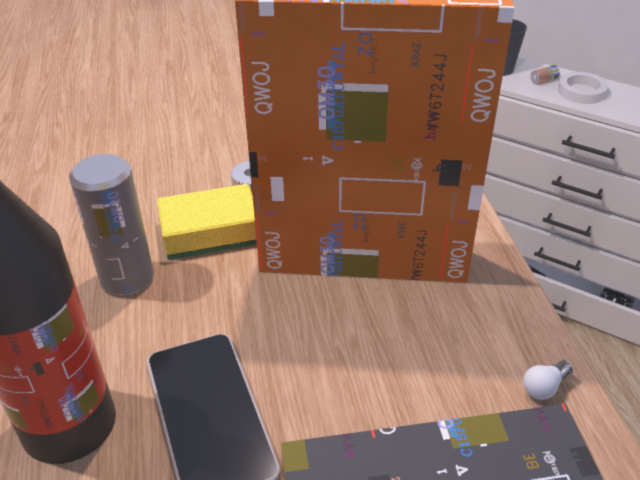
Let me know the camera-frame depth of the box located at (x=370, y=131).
The camera is 60.6 cm from the box located at (x=370, y=131).
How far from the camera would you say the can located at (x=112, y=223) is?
Around 64.0 cm.
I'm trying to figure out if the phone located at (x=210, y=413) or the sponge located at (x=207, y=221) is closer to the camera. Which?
Looks like the phone.
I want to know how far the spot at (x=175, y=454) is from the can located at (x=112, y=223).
Roughly 20.9 cm in a straight line.
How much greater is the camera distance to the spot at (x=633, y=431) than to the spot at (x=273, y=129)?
I'd say 107.2 cm.
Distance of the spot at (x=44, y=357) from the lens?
The spot at (x=44, y=357) sits about 49.0 cm away.
